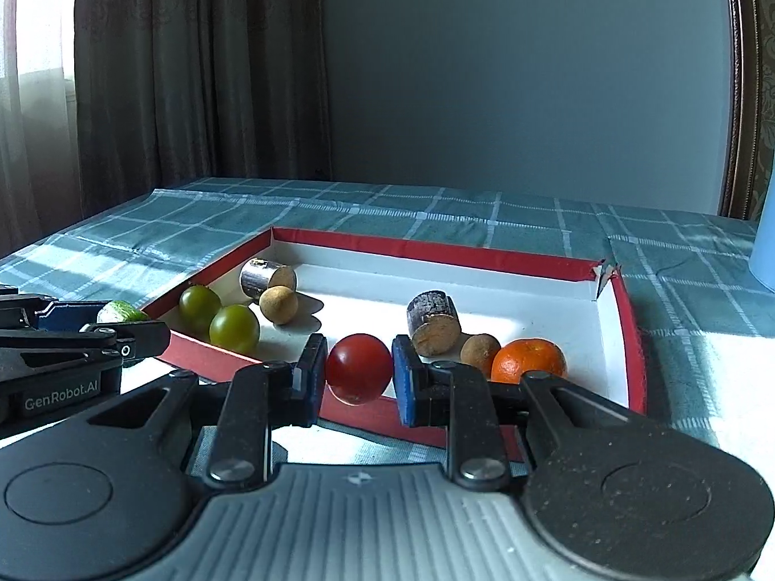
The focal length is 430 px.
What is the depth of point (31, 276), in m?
0.40
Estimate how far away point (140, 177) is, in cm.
96.4
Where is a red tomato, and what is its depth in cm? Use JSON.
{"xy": [359, 367], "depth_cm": 12.9}
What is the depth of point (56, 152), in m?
0.78
